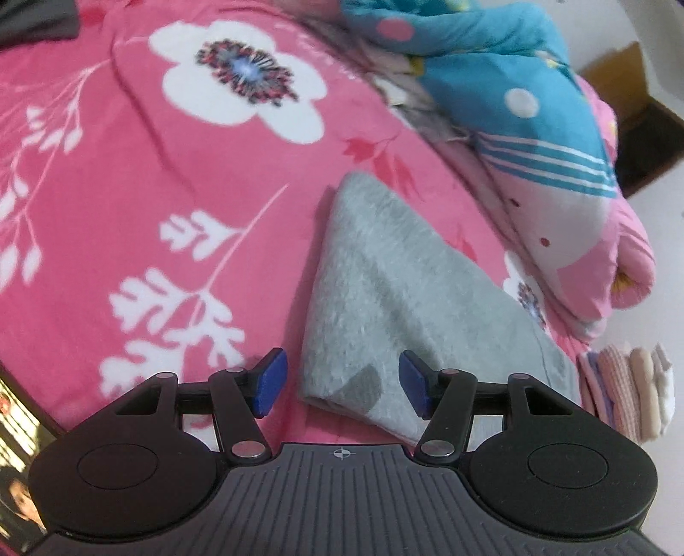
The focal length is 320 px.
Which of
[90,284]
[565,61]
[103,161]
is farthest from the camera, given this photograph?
[565,61]

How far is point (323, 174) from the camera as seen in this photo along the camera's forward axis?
0.291 metres

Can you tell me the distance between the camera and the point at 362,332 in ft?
0.596

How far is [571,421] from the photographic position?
0.194 ft

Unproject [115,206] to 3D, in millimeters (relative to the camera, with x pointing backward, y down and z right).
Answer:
(-144, -42, -129)

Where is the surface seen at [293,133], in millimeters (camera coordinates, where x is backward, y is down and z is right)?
(-292, -147, -49)

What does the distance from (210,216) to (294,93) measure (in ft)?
0.766

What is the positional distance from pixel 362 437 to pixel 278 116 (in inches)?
11.65

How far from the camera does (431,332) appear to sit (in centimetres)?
22.2

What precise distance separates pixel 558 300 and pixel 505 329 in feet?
1.417

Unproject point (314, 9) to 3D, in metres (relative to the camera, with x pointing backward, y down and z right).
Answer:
(-0.455, -0.532, -0.055)

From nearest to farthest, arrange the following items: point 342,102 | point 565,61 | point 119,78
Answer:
point 119,78, point 342,102, point 565,61

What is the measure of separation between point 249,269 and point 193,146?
10.5 cm

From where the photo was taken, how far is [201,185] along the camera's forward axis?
19.2cm

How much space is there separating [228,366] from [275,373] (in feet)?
0.166

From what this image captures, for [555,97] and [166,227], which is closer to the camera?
[166,227]

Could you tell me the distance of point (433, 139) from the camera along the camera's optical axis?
0.554 meters

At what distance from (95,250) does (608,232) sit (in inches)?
27.37

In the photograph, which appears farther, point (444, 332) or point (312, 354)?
point (444, 332)

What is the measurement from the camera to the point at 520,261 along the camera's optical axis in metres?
0.596

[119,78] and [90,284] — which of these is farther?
[119,78]

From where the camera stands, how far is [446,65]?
46.7 centimetres

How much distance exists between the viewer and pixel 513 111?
0.436m
